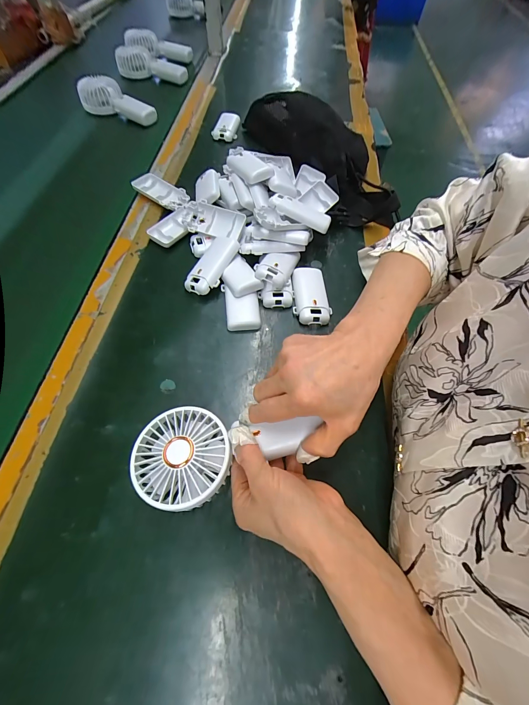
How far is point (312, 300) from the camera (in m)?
0.38
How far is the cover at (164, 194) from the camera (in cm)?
48.2
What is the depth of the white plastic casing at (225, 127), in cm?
61.2
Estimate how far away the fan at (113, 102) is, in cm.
63.1
